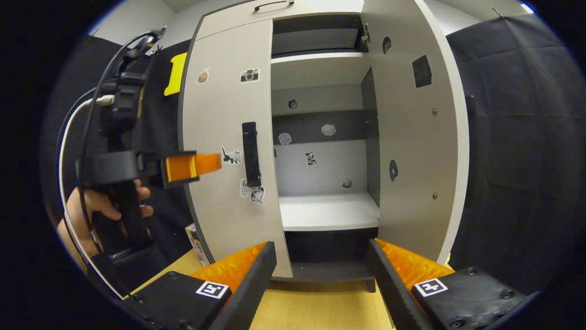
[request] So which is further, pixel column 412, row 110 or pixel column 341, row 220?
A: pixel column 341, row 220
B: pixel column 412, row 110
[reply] A
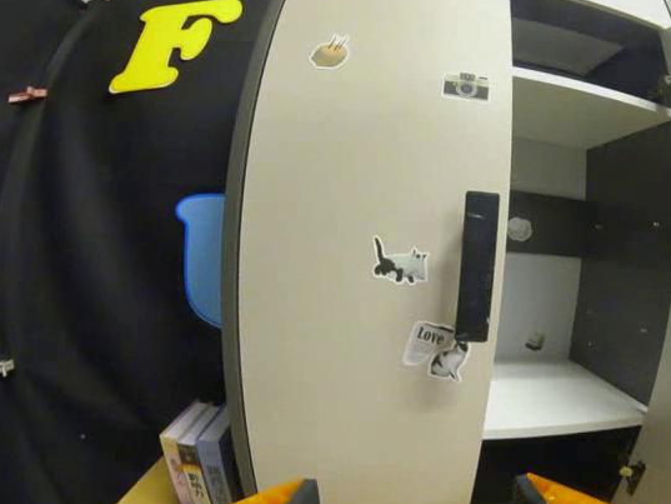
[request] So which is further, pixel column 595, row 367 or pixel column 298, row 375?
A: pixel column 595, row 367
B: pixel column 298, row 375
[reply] A
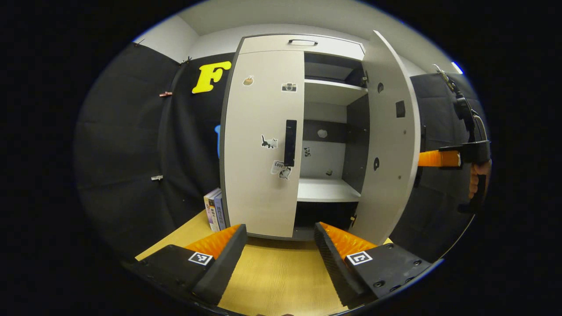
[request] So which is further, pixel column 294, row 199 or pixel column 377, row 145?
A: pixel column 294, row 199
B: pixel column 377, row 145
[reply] A
